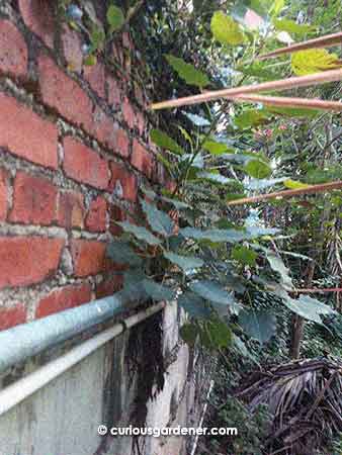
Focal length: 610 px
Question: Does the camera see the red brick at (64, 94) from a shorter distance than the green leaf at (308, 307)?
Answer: yes

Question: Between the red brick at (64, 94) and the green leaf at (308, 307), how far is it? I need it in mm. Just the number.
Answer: 699

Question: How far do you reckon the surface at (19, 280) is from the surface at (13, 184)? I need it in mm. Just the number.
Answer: 146

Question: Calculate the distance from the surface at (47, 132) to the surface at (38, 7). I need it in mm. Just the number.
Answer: 195

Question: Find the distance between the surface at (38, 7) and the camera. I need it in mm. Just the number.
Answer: 957

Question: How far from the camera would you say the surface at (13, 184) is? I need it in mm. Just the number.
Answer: 914

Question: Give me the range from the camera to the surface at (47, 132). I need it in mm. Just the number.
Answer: 993

